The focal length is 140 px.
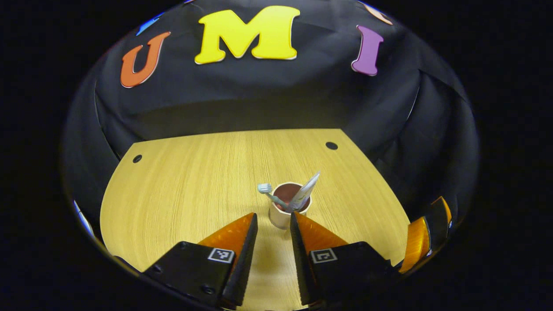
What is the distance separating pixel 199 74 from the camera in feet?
0.899

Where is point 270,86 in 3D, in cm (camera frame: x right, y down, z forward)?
(-1.6, -21.8, 34.8)

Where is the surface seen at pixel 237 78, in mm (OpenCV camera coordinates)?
(-102, -233, 310)

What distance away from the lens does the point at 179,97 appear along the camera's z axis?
0.301 meters

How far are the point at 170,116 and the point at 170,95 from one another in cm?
7.9

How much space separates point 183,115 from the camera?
0.344 m

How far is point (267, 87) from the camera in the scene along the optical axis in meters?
0.350

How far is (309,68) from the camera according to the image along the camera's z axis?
12.80 inches

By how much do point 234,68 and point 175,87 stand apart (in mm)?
176

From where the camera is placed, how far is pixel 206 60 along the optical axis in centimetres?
25.0

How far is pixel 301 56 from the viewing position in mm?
295

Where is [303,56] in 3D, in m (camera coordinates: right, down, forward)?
(0.075, -0.314, 0.295)

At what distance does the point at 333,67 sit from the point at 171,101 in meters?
0.499

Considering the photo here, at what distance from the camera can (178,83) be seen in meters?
0.269

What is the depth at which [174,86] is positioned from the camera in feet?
0.889
